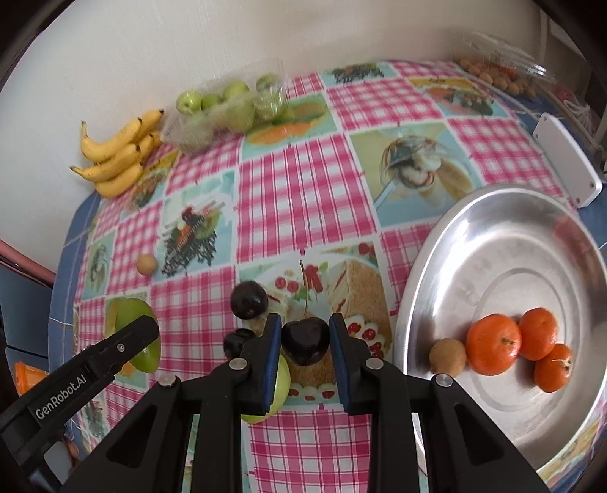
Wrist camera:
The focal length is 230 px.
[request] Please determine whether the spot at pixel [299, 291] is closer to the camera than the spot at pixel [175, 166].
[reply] Yes
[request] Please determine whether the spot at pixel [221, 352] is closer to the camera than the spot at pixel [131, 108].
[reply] Yes
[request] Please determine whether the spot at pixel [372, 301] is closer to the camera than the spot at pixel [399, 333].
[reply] No
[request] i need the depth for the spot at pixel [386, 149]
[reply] 200 millimeters
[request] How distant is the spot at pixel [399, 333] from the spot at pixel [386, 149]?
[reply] 173 millimeters
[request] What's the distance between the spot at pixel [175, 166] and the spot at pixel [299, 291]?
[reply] 284 millimeters
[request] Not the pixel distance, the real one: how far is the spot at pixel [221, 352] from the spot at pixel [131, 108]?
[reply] 480 millimeters
